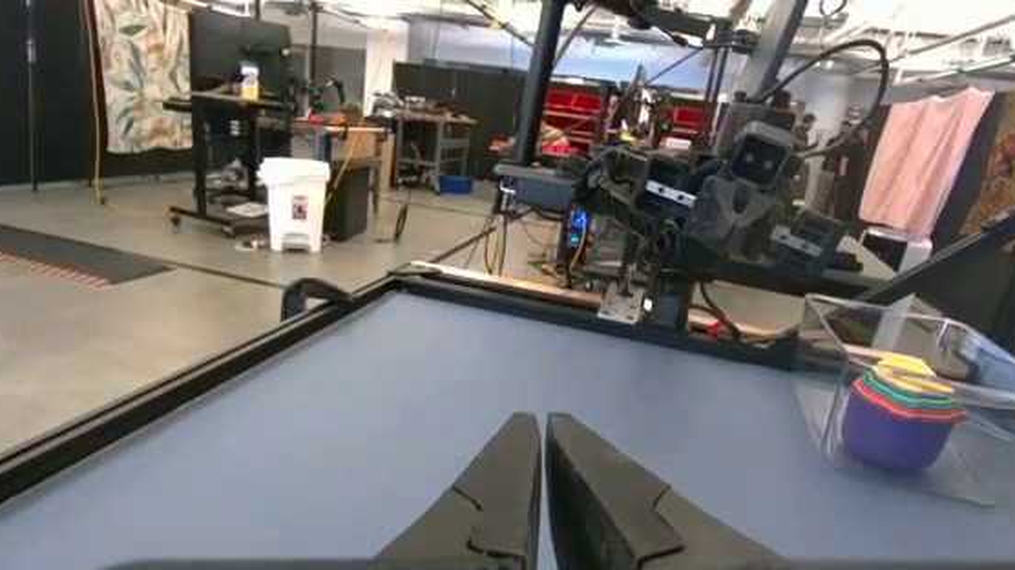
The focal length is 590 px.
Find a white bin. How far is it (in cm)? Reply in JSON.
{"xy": [294, 176], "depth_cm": 390.8}
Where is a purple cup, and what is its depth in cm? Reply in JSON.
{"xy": [895, 441], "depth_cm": 46.7}
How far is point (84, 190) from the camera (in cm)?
515.1
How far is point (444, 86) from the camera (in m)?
5.686
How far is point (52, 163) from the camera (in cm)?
486.6
